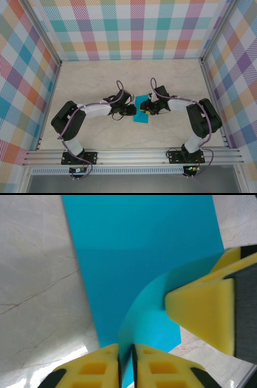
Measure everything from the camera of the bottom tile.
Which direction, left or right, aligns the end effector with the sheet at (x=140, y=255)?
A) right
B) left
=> A)
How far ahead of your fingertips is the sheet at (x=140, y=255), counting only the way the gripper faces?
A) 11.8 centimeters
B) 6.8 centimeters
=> B)
